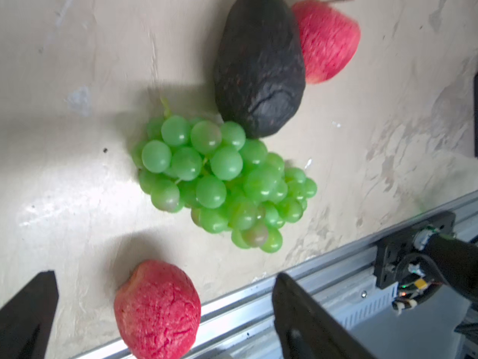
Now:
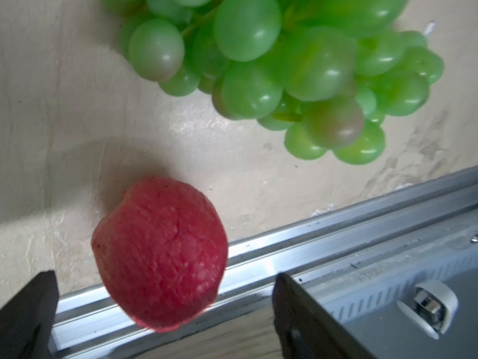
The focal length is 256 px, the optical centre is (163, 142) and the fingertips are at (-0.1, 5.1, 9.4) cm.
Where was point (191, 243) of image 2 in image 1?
[181, 306]
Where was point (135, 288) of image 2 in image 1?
[147, 338]
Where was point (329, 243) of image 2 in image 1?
[266, 302]
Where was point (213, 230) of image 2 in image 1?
[193, 296]
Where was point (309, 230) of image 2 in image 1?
[251, 292]
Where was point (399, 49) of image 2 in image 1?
[285, 190]
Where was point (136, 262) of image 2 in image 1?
[149, 320]
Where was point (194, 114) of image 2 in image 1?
[179, 219]
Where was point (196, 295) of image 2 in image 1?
[184, 340]
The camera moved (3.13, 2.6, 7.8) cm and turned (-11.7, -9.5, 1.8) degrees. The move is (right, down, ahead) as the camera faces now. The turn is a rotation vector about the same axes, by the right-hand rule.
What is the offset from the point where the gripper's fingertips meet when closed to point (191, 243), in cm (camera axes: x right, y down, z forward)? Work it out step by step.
In image 1: (181, 306)
Lens distortion: small
Corrected for the turn = (181, 306) rotated by (11.7, 9.5, -1.8) degrees = (225, 242)
Parallax in x = 225 - 191 = 34 px
Pixels from centre = 225 - 163 = 62 px
Depth = (focal length × move right - pixels from centre × move ahead) / parallax = (256 × 3.13 - 62 × 7.8) / 34 = (801.28 - 483.6) / 34 = 317.68 / 34 = 9.3 cm
Right of the camera ≈ 1.0 cm
Down from the camera ≈ 3.4 cm
Offset = (right, down, depth) - fingertips = (1.0, 3.4, 9.3) - (-0.1, 5.1, 9.4) = (1.1, -1.7, -0.1) cm
Between the fingers? maybe
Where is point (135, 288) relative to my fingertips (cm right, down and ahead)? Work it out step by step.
In image 1: (147, 338)
Lens distortion: small
Corrected for the turn = (147, 338) rotated by (11.7, 9.5, -1.8) degrees = (194, 266)
Parallax in x = 194 - 135 = 59 px
Pixels from centre = 194 - 163 = 31 px
Depth = (focal length × move right - pixels from centre × move ahead) / parallax = (256 × 3.13 - 31 × 7.8) / 59 = (801.28 - 241.8) / 59 = 559.48 / 59 = 9.5 cm
Right of the camera ≈ -1.0 cm
Down from the camera ≈ 5.1 cm
Offset = (right, down, depth) - fingertips = (-1.0, 5.1, 9.5) - (-0.1, 5.1, 9.4) = (-0.9, 0.0, 0.1) cm
Between the fingers? yes
